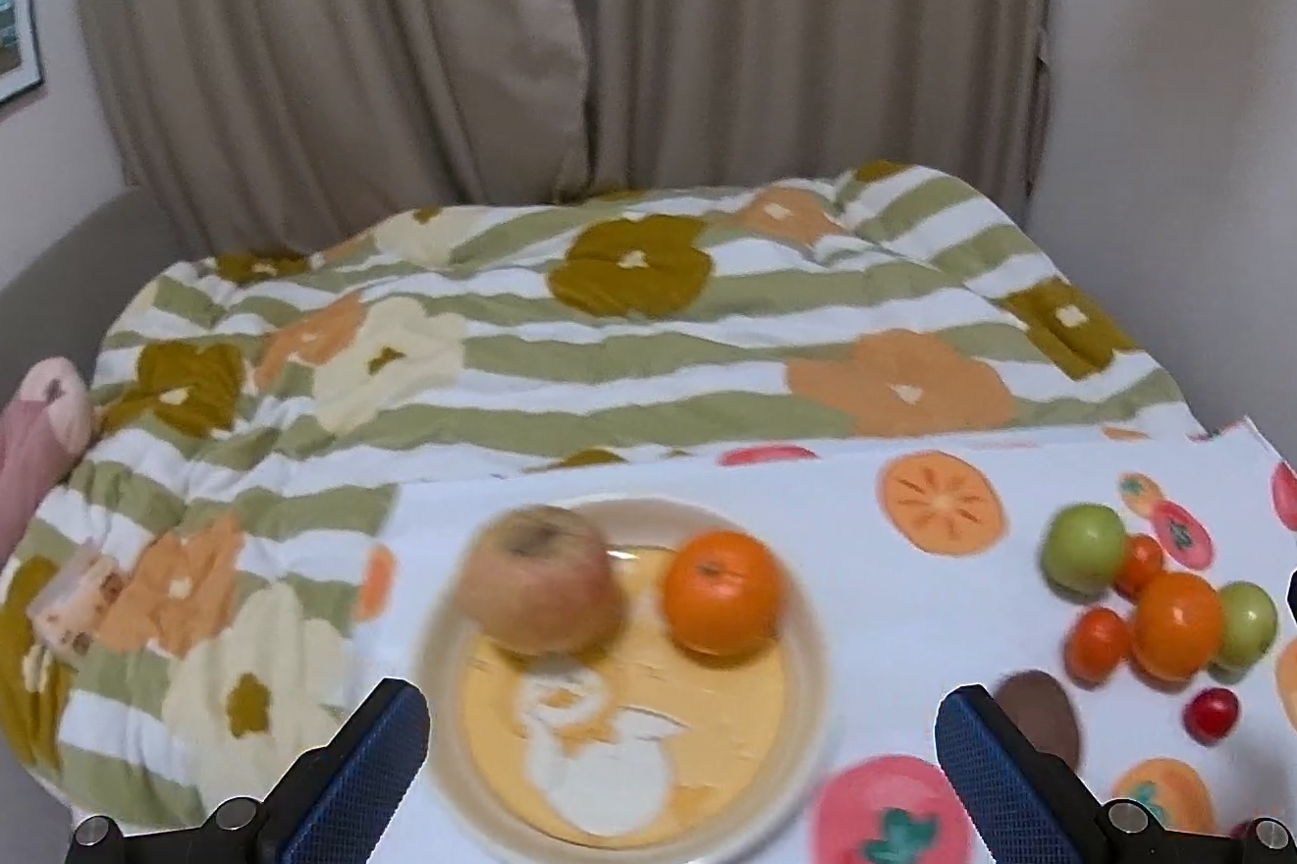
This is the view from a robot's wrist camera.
[INFO] width of the smooth orange persimmon-like fruit near x=724, y=588: 0.06 m
[INFO] depth reading for the apple near x=1089, y=544: 0.28 m
